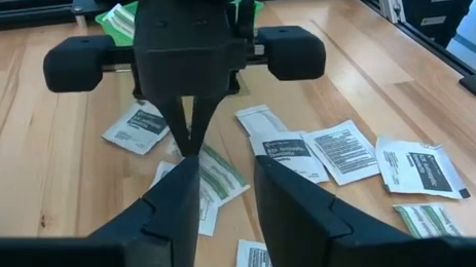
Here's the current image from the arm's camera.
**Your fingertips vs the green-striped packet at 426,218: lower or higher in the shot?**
In the shot, the fingertips appear higher than the green-striped packet at 426,218.

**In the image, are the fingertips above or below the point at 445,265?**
The fingertips appear above the point at 445,265 in the image.

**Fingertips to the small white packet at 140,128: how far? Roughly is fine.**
Around 21 cm to the small white packet at 140,128.

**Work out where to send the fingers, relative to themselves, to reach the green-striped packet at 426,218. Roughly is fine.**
15 cm right, 9 cm down and 10 cm forward from the fingertips.

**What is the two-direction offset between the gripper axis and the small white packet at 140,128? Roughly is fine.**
To center the small white packet at 140,128 on the tool axis, the gripper moves 7 cm left and 6 cm down.

